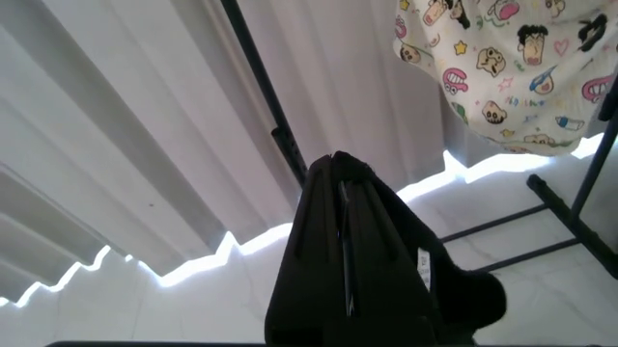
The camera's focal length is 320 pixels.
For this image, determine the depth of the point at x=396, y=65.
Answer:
100.6 centimetres
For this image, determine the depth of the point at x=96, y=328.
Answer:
124.8 centimetres
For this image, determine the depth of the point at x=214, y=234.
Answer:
136.2 centimetres
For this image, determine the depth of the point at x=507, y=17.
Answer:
48.0 centimetres
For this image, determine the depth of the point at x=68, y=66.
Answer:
83.8 centimetres
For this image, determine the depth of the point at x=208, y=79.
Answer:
92.7 centimetres
